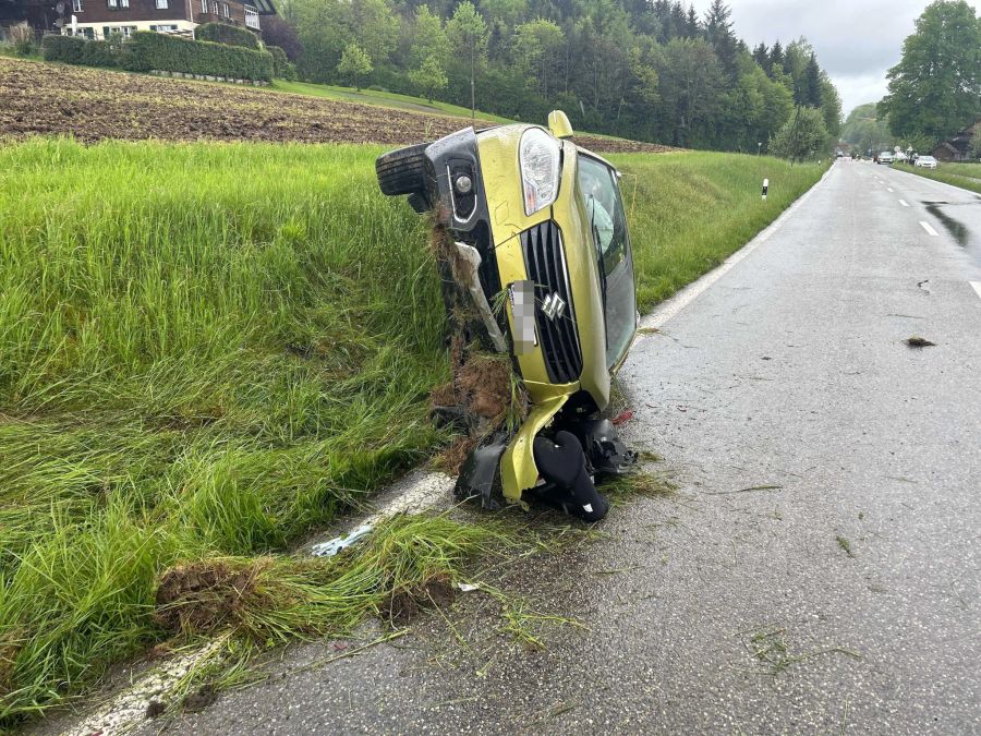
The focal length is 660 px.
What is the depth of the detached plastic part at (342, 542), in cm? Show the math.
Edge pixels: (311, 554), (374, 527)
Physical size ≈ 26.4 cm
Size in pixels = sqrt((374 - 311)^2 + (554 - 527)^2) = 69 px
Depth = focal length * physical size / size in pixels = 660 * 26.4 / 69 = 252.5 cm
